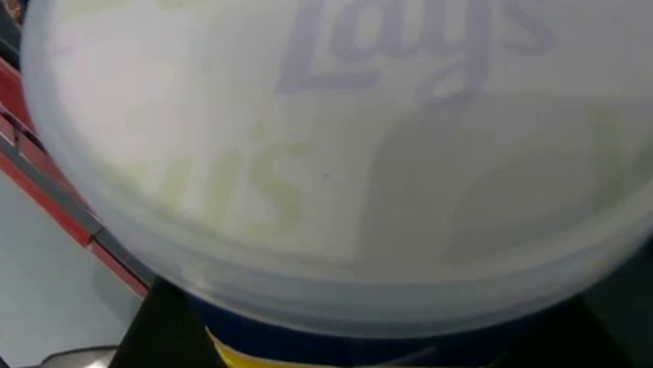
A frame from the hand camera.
The estimated depth of point (58,216) from the camera is 47.2 inches.
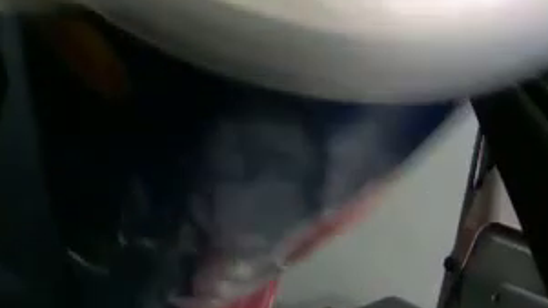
The estimated depth of point (343,297) from the camera is 51.5 inches.
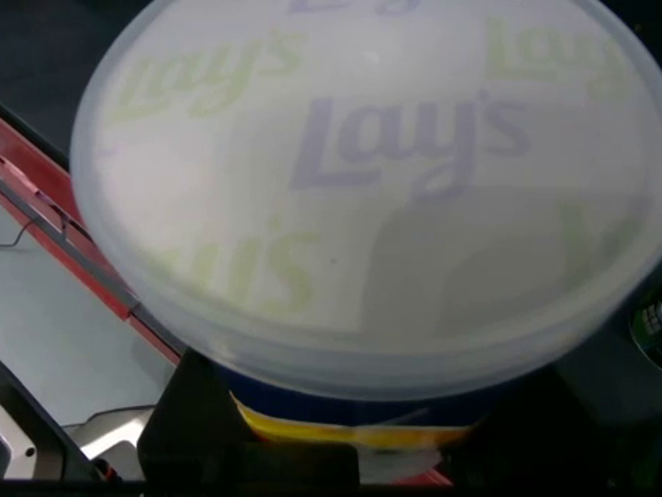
The estimated depth of point (3,457) from the camera is 15.3 inches.
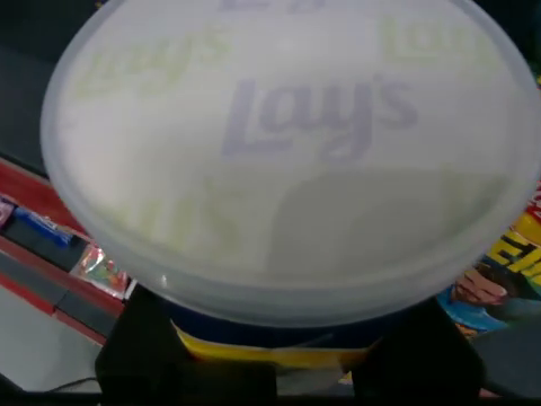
The estimated depth of point (500,303) from the camera is 7.5 inches.
